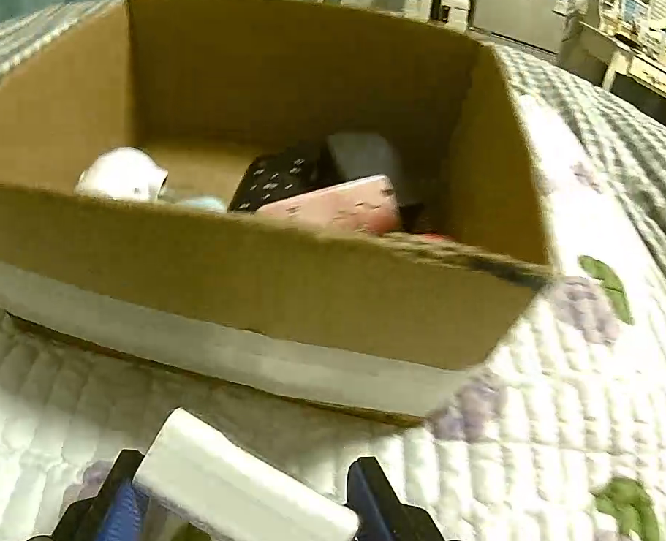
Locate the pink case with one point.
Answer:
(335, 205)
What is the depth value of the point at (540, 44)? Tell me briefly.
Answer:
1617 mm.
